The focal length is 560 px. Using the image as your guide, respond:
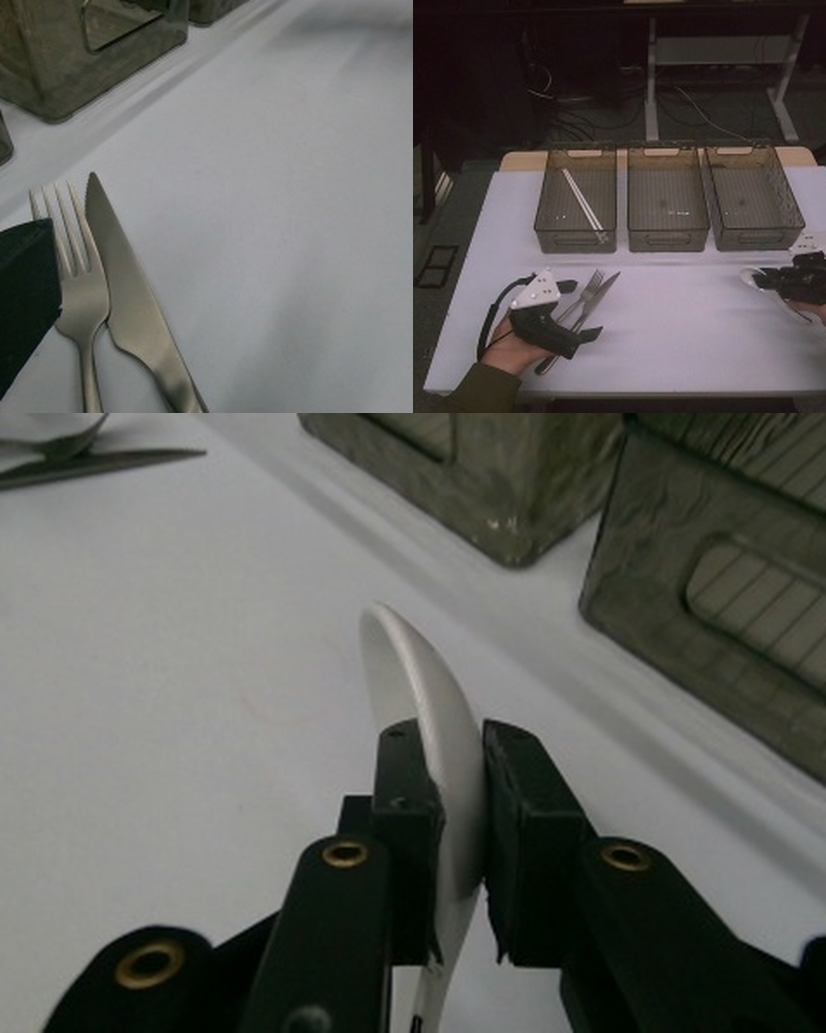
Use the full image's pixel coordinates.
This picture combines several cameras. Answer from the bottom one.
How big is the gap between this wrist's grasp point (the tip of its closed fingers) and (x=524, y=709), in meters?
0.087

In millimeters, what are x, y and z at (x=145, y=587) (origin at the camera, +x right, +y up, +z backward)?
(-113, 57, -233)

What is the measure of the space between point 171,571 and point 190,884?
137 millimetres

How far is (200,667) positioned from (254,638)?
0.91 inches

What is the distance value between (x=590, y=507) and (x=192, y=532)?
0.559ft

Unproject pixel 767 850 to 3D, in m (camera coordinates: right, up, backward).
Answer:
(0.102, -0.037, -0.163)

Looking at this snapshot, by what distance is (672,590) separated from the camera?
0.168 metres

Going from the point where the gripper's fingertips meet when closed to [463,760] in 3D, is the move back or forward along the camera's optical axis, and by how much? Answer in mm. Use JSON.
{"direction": "back", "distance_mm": 18}

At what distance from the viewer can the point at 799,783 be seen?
172 mm

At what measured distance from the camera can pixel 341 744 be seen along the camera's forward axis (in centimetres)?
19.0

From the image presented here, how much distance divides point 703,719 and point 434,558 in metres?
0.116

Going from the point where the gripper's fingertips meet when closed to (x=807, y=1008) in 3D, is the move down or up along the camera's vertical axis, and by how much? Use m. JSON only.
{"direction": "down", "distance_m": 0.020}

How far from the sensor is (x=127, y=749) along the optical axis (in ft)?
0.640

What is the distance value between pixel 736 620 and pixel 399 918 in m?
0.185

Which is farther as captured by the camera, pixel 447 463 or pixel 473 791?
pixel 447 463

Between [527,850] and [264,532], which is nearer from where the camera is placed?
[527,850]

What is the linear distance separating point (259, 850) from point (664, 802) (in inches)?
4.95

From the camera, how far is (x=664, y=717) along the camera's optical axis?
186 mm

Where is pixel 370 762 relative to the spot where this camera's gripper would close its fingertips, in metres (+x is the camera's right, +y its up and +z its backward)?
(-0.020, -0.005, -0.073)

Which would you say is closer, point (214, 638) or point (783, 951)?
point (783, 951)

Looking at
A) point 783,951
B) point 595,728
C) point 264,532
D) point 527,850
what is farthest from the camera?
point 264,532

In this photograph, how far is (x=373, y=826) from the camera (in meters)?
0.074

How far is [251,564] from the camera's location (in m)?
0.235

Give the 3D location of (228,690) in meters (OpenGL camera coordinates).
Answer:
(-0.068, 0.012, -0.204)

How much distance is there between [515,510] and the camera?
197 millimetres

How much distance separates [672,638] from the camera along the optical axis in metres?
0.180

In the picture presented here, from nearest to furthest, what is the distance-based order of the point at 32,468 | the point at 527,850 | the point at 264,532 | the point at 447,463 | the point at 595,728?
the point at 527,850
the point at 595,728
the point at 447,463
the point at 264,532
the point at 32,468
